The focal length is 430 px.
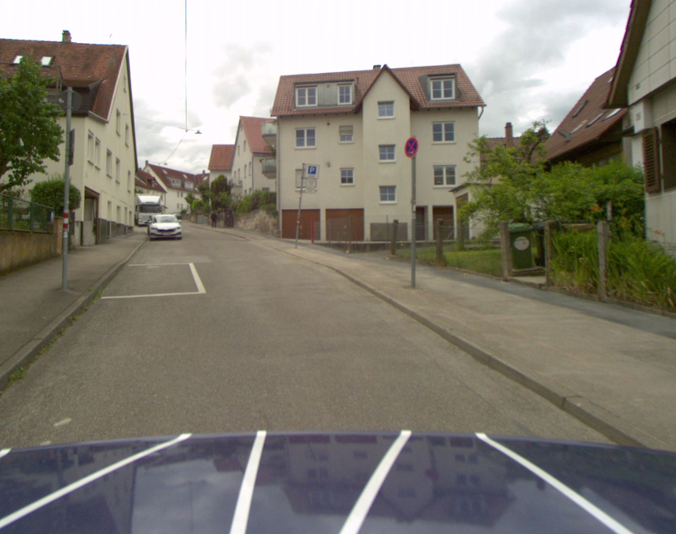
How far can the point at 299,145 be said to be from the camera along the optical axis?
28.3m

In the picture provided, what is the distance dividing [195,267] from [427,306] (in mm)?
7225

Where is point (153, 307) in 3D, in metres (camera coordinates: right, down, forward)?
(-3.29, 0.73, 7.15)

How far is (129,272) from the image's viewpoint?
11.0 meters

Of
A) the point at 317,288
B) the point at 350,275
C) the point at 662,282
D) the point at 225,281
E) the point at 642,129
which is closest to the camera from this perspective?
the point at 662,282

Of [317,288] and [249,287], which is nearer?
[249,287]

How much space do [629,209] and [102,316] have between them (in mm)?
13606

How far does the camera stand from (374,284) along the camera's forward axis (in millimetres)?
10701

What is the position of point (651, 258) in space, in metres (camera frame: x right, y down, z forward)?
(4.77, -0.20, 7.76)

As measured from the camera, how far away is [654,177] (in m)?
7.88

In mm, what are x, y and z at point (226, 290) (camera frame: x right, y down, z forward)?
(-2456, 498, 8900)

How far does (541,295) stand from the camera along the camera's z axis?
8711 millimetres

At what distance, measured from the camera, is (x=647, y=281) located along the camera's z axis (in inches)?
275

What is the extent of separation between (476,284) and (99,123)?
718 inches

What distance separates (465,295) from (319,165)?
1993cm

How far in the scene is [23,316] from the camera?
5.68 m

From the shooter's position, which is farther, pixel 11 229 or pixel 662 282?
pixel 11 229

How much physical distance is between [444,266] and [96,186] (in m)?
16.1

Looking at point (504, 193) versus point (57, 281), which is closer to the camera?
point (57, 281)

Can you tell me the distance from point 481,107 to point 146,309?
25.5 metres

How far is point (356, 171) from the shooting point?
2766 cm

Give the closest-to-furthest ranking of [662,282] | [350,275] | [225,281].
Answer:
[662,282], [225,281], [350,275]

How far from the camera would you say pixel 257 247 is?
2044cm
